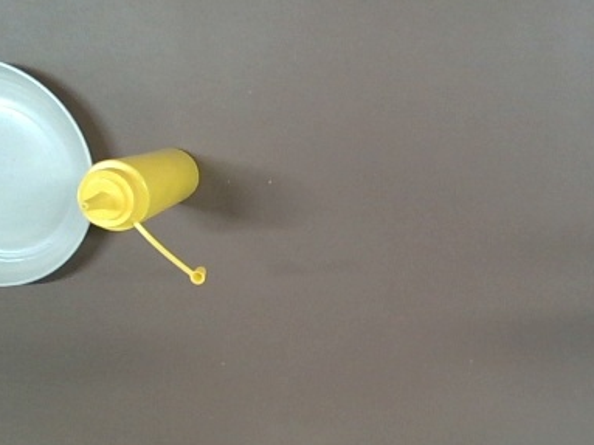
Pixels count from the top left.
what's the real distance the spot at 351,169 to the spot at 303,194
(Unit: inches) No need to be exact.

That's roughly 2 in.

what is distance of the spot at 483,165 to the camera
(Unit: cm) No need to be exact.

Approximately 51 cm.

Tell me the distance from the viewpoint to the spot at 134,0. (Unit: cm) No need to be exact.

The spot at 134,0 sits about 52 cm away.

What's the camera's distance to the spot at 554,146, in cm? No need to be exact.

It's 51 cm away.

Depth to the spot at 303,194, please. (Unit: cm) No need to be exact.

I'd say 54 cm.

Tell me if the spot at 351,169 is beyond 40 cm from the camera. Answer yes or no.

Yes.

